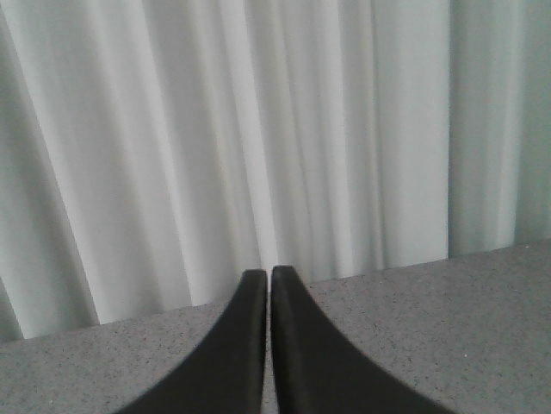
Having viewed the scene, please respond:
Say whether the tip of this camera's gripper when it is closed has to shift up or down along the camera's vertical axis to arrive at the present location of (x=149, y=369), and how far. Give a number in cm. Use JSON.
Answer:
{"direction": "down", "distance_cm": 20.9}

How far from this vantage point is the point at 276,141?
65.2 centimetres

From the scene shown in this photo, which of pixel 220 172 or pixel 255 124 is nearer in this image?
pixel 255 124

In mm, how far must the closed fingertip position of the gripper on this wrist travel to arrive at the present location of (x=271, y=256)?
577

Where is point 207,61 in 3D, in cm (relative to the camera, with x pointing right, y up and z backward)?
(-8.4, 18.3, -61.5)

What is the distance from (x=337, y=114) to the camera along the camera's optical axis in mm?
623

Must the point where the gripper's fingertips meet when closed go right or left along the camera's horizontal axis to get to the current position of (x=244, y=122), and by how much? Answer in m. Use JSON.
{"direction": "left", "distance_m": 0.031}

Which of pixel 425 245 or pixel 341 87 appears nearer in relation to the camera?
pixel 341 87

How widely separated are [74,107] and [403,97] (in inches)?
18.76

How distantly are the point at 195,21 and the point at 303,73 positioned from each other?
168 mm

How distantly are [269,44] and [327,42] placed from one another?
82 mm

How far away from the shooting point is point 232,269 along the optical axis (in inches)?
28.88

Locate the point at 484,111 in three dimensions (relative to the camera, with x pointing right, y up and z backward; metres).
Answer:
(0.338, 0.121, -0.670)

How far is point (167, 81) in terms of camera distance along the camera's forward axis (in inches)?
23.25

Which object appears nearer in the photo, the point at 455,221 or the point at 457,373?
the point at 457,373

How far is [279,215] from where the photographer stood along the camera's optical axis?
68.1 centimetres

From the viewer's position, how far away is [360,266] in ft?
2.365

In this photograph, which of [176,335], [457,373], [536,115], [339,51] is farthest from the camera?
[536,115]

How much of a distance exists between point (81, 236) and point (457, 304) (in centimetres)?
55.2

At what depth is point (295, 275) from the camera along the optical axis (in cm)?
11.1

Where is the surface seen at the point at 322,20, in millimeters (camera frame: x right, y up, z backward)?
(76, 230, -585)

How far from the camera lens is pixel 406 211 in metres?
0.710

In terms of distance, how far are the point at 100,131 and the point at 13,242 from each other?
20.8 centimetres

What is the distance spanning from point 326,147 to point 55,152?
0.389 m

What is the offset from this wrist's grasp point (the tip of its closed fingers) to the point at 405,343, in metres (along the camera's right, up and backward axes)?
(0.177, -0.167, -0.431)

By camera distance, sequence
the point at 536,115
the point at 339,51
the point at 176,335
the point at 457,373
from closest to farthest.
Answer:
the point at 457,373, the point at 339,51, the point at 176,335, the point at 536,115

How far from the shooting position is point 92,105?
617 millimetres
